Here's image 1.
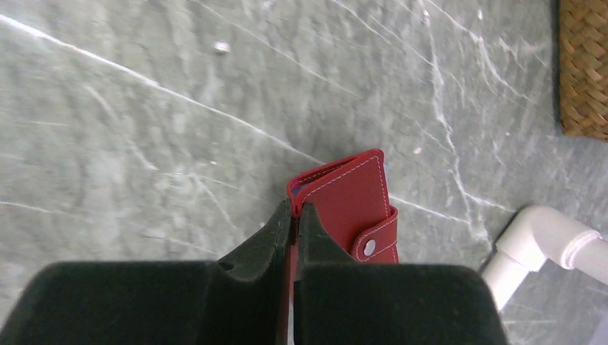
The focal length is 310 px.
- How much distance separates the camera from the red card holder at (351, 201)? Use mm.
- 164 mm
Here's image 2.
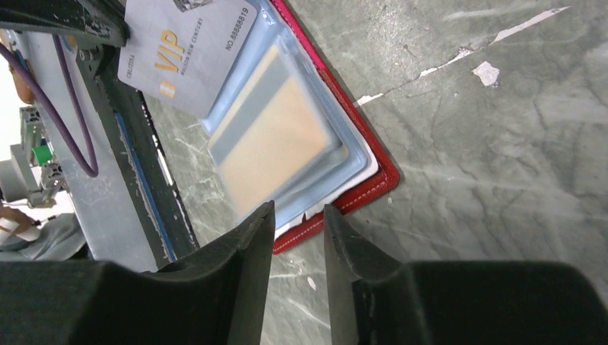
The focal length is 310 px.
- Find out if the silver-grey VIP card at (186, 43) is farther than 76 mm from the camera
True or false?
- True
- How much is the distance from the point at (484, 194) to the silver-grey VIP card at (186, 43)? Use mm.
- 151 mm
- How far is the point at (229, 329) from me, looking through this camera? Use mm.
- 67 mm
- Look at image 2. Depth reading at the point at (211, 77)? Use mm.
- 174 mm
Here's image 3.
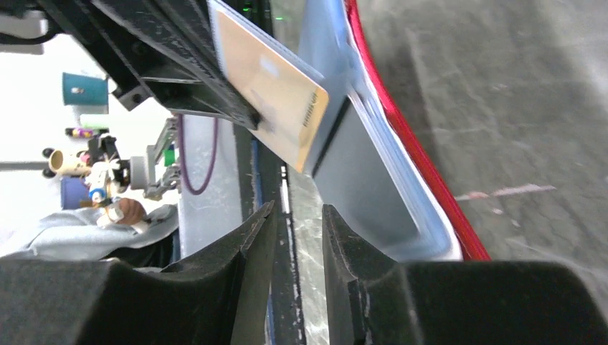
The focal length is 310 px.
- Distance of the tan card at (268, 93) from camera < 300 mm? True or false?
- True
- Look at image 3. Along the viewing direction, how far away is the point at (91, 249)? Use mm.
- 995 mm
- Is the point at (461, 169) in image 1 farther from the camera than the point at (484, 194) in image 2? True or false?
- True
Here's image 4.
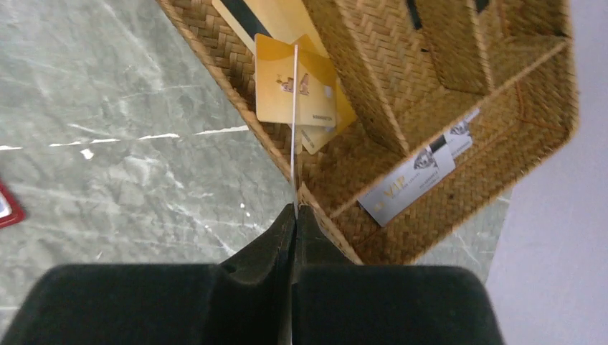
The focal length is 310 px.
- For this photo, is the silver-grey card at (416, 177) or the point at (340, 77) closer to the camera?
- The point at (340, 77)
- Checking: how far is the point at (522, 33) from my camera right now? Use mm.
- 281 mm
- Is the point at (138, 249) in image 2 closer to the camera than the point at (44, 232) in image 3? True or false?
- True
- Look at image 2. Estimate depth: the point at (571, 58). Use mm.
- 84 mm
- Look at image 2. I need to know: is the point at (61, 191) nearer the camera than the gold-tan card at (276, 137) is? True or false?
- False
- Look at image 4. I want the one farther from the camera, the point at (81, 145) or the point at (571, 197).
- The point at (571, 197)
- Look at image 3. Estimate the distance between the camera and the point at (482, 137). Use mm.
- 153 mm
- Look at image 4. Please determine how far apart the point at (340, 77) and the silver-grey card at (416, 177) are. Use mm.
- 134 mm
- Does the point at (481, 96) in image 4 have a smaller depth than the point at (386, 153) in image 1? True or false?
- False
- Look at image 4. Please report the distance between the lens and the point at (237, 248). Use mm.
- 292 mm
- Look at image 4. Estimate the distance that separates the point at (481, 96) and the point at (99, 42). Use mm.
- 281 mm
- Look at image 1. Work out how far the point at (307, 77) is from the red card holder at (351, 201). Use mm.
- 68 mm
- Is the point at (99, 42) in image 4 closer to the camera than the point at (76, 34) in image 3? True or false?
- False
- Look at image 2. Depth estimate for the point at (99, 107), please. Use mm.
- 354 mm
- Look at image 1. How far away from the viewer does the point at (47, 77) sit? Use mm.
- 126 mm
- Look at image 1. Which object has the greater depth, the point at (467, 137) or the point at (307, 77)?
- The point at (467, 137)
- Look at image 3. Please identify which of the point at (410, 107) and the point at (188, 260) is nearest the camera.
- The point at (188, 260)
